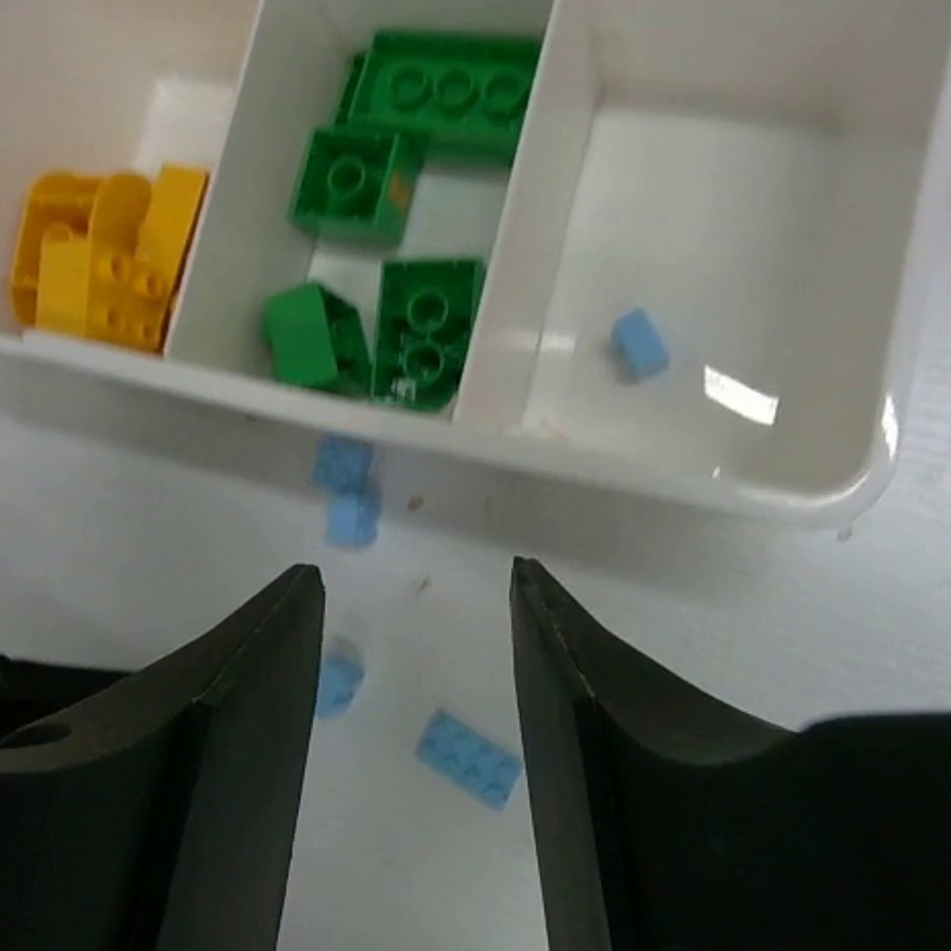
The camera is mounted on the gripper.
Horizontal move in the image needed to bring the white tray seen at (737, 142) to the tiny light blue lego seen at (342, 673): left.
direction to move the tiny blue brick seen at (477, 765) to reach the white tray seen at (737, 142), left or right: right
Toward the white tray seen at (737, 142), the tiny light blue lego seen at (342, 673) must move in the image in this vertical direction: up.
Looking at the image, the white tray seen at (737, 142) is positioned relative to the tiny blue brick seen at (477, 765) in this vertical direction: up.
